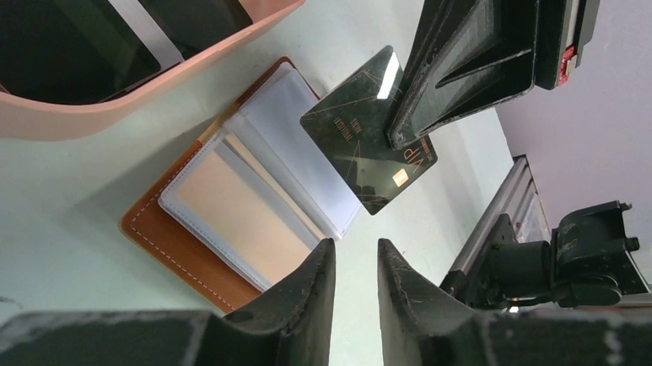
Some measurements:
how far left or right do the fingers have to go to be in line with the glossy black card seen at (346, 122)
Give it in centimetres. Answer: left 0.4 cm
Distance, please: fingertips to the pink tray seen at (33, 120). Give it in centimetres. Answer: 11.5 cm
Along the approach direction, how far is the glossy black card seen at (346, 122) past the fingertips in centimetres? Answer: 5.7 cm
